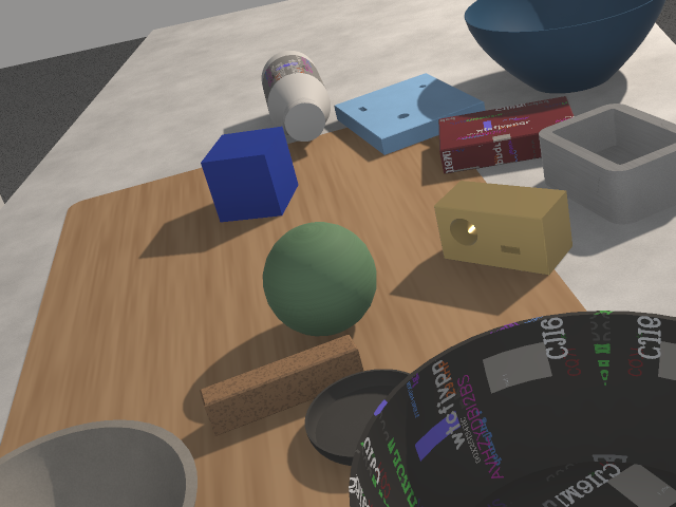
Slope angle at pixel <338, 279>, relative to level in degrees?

65 deg

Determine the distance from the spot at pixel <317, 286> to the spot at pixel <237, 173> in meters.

0.180 m

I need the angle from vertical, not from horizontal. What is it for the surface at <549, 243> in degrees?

1 deg

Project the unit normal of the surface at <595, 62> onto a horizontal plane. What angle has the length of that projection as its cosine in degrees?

37 deg

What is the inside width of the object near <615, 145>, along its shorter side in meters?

0.044 m

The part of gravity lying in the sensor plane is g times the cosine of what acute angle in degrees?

29 deg

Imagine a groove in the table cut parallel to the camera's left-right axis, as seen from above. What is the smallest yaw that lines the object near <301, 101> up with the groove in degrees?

81 deg

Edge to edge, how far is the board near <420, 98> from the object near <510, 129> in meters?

0.013 m

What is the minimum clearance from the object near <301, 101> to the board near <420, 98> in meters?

0.005 m

